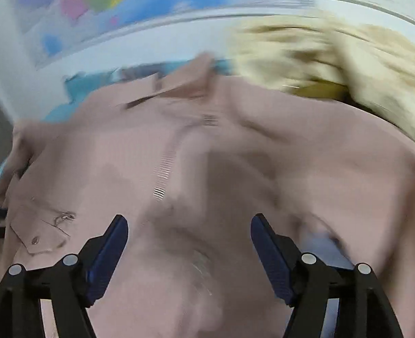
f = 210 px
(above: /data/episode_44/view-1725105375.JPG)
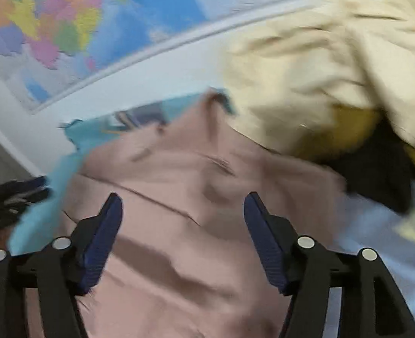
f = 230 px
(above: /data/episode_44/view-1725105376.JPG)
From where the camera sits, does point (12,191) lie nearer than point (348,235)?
No
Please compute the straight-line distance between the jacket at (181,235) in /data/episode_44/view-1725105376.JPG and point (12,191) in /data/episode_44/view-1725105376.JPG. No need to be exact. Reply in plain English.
Measured point to point, the jacket at (181,235) in /data/episode_44/view-1725105376.JPG and point (12,191) in /data/episode_44/view-1725105376.JPG are 28 centimetres apart.
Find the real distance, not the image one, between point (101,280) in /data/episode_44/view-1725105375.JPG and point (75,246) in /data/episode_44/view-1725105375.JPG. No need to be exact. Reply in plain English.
Taking depth into account, point (101,280) in /data/episode_44/view-1725105375.JPG and point (75,246) in /data/episode_44/view-1725105375.JPG are 17 centimetres apart.
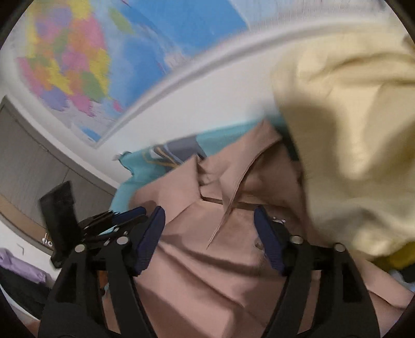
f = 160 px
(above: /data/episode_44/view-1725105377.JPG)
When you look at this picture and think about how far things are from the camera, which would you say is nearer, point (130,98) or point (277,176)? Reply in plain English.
Between point (130,98) and point (277,176), the one that comes first in depth is point (277,176).
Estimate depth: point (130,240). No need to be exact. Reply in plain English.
Point (130,240) is at a depth of 7 centimetres.
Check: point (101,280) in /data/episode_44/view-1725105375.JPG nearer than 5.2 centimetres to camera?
No
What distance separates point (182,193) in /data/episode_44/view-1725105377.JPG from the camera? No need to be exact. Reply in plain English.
Point (182,193) in /data/episode_44/view-1725105377.JPG has a depth from the camera of 22 centimetres.
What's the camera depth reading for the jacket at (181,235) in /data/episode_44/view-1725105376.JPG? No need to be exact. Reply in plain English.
The jacket at (181,235) in /data/episode_44/view-1725105376.JPG appears at a camera distance of 24 centimetres.
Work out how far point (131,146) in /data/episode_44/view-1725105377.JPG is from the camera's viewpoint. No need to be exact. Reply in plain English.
Point (131,146) in /data/episode_44/view-1725105377.JPG appears at a camera distance of 40 centimetres.
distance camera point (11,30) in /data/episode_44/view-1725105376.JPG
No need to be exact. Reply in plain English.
The range from the camera to point (11,30) in /data/episode_44/view-1725105376.JPG is 35 centimetres.
